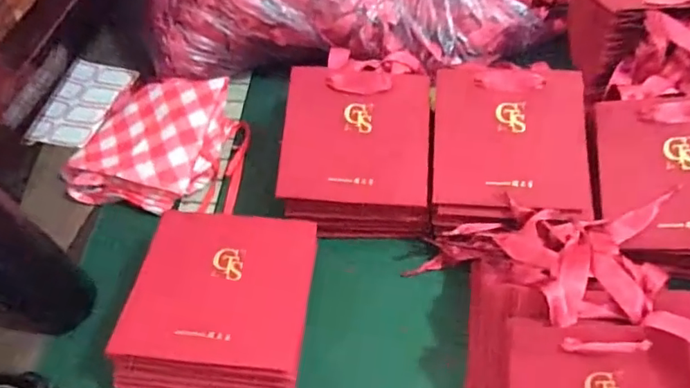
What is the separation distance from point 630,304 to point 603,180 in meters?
0.137

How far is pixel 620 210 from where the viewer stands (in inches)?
19.46

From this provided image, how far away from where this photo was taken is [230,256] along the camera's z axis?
47.1 cm

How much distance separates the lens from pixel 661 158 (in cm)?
49.7

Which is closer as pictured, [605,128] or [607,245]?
[607,245]

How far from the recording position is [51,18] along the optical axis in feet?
1.738

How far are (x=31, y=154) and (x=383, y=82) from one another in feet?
1.352

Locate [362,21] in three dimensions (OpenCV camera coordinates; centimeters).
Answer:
(2.0, -19.4, 61.5)

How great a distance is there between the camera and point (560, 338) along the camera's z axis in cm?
40.1

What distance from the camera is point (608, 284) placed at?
418 millimetres

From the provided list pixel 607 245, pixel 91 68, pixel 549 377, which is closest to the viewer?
pixel 549 377

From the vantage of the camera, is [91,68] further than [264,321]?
Yes

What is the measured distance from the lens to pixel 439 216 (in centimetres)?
50.2

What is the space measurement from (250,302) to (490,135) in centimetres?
26.8

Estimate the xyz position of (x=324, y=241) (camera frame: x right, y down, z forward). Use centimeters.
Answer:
(-1.9, 4.6, 53.2)

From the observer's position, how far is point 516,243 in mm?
471

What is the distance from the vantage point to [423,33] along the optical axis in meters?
0.662

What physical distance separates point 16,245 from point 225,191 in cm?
19.8

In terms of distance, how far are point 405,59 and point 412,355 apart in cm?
29.5

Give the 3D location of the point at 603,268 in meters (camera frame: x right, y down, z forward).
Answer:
(0.202, 0.058, 0.423)

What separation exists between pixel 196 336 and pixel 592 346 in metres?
0.302

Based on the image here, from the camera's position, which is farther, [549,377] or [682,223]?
[682,223]

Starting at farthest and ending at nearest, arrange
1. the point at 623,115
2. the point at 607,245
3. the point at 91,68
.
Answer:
the point at 91,68 → the point at 623,115 → the point at 607,245
